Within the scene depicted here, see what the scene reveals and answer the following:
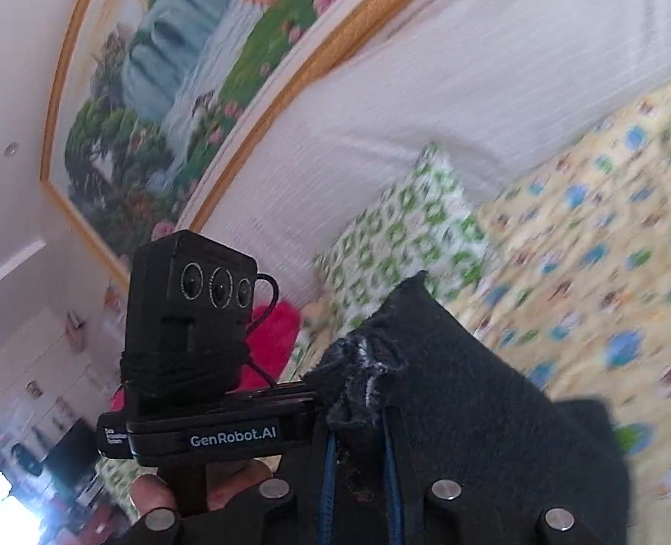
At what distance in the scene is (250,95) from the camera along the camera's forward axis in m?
0.867

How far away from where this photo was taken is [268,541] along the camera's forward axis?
0.058m

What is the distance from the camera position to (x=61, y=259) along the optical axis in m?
1.863

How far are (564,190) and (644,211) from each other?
160 millimetres

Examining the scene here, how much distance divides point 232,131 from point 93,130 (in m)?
0.697

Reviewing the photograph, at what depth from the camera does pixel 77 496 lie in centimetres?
174.9

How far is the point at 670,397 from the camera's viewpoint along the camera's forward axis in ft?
0.449

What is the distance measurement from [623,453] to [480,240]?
37.5 cm

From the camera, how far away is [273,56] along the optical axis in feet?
2.595

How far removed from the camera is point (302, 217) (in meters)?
0.732

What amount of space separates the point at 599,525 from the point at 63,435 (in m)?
2.980

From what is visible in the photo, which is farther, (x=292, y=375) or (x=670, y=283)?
(x=292, y=375)

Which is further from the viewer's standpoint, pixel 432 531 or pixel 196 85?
pixel 196 85

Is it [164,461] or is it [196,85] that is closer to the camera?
[164,461]

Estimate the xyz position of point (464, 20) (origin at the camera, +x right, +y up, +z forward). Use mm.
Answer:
(193, 411, 471)

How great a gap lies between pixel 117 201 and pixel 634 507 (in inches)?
62.96

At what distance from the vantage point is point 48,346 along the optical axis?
2168mm

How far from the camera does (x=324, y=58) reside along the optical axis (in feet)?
2.438

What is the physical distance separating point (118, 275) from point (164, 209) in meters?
0.565

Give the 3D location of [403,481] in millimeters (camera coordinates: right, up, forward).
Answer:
(15, -46, 73)

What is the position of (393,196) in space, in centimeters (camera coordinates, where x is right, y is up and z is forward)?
(9.4, 12.7, 60.6)

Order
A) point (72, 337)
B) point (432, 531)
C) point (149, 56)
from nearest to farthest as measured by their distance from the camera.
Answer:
point (432, 531)
point (149, 56)
point (72, 337)

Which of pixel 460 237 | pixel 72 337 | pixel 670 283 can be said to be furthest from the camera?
pixel 72 337
